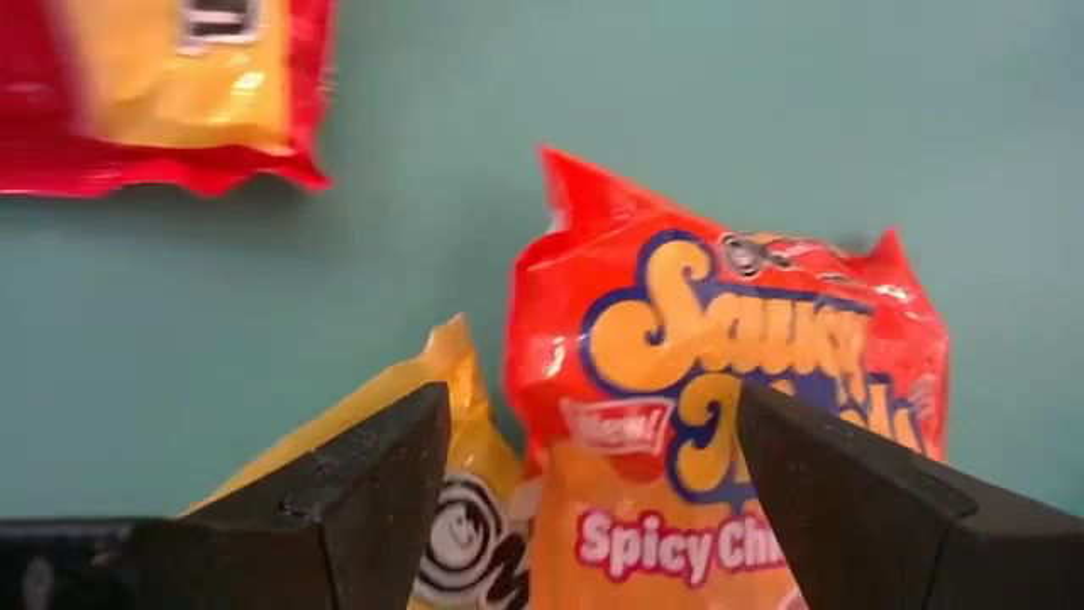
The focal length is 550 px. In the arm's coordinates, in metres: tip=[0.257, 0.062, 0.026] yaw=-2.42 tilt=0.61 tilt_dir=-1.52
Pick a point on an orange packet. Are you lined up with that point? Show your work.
Orange packet: at (729, 426)
Where the gripper would land if lowered straight down: (597, 406)
Gap right in the picture ≈ 0.024 m
Gap up in the picture ≈ -0.003 m
Picture right, in the arm's axes = (cos(yaw), sin(yaw)) = (cos(-2.42), sin(-2.42)) = (-0.751, -0.661)
Picture up, in the arm's axes = (-sin(yaw), cos(yaw)) = (0.661, -0.751)
Move = gap right · picture right + gap up · picture up = 0.024 · (-0.751, -0.661) + (-0.003) · (0.661, -0.751) = (-0.020, -0.014) m
New position = tip + move = (0.257, 0.062) + (-0.020, -0.014) = (0.237, 0.048) m
Distance to move = √((-0.020)² + (-0.014)²) = 0.024 m
Lined up (within 0.02 m)? 0.024 ≥ 0.02, so no
